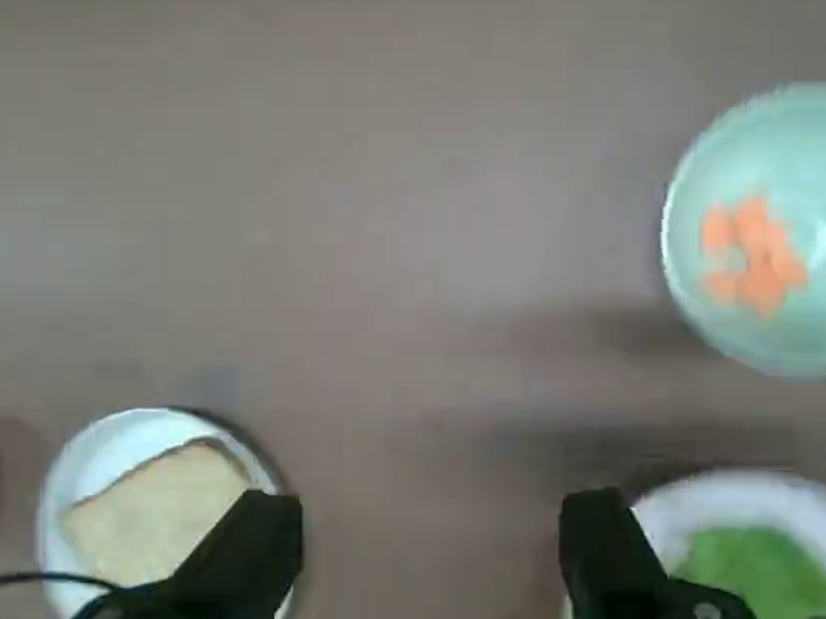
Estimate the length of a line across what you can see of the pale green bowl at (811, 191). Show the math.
True span ~ 14.0 cm
Opposite edges: (811, 85), (811, 376)
Apparent span = 376 - 85 = 291 px
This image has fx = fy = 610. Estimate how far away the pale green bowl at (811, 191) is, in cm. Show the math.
Depth = focal length * true span / apparent span = 610 * 14.0 / 291 = 29.3 cm
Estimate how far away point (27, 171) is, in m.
0.42
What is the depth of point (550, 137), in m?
0.34
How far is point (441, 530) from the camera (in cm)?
36.7
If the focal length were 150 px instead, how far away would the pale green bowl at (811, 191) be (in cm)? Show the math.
Depth = focal length * true span / apparent span = 150 * 14.0 / 291 = 7.2 cm
